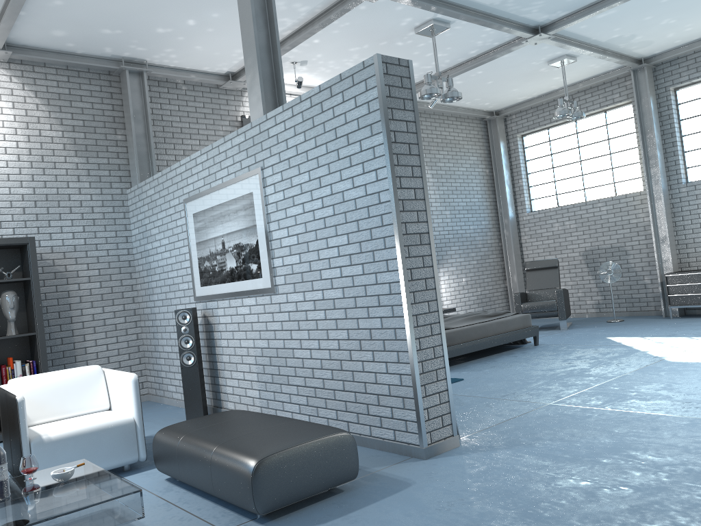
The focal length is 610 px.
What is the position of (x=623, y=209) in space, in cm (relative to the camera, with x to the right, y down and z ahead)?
(451, -89, 1002)

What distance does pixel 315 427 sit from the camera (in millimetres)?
3379

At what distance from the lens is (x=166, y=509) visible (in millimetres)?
3323

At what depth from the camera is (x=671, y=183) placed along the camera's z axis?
9410mm

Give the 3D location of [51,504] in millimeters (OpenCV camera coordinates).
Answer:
(-1324, 1067, 2685)

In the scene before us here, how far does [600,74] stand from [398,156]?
7.60 meters

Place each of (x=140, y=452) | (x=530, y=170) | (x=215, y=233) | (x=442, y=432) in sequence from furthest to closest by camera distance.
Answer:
(x=530, y=170), (x=215, y=233), (x=140, y=452), (x=442, y=432)

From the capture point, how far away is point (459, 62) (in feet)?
28.1

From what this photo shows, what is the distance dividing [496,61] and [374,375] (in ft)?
20.6

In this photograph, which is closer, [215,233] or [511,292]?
[215,233]

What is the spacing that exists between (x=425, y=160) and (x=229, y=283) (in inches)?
237

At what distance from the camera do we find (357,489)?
3.29 metres

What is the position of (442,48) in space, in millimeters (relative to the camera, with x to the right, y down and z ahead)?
(1203, -2805, 7933)

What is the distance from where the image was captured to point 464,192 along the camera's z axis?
1114cm

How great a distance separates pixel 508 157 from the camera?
11.6 m

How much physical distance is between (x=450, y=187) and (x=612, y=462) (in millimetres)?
8055

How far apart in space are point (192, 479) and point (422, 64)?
6717 mm

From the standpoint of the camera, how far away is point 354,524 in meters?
2.83

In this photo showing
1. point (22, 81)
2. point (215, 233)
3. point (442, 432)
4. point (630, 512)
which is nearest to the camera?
point (630, 512)

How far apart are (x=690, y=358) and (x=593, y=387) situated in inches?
57.2

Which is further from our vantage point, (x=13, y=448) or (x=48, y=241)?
(x=48, y=241)

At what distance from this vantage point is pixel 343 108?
4.03 metres

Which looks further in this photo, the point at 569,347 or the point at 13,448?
the point at 569,347
